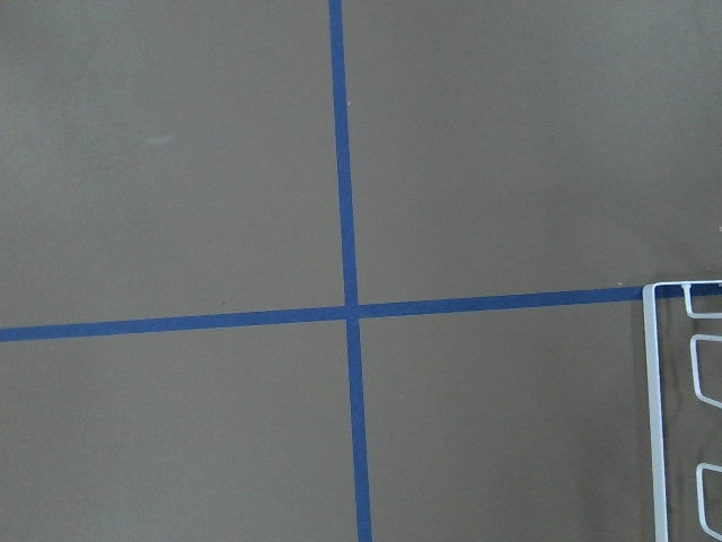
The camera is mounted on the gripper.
From the viewpoint of this photo, point x=158, y=364 is 40.0 cm away.
The estimated depth of point x=305, y=399 from the camera is 39.4 cm.
Point x=195, y=282 sits 40.4 cm from the camera.
The camera sees point x=237, y=200 at a depth of 40.8 cm.
Point x=197, y=162 is at a depth of 41.2 cm.
From where the picture was taken, point x=542, y=436 is about 38.5 cm away.
Taking depth into account, point x=197, y=162 and point x=237, y=200 are 4.4 cm apart.
Along the camera's viewing axis, point x=545, y=40 is 40.9 cm out.
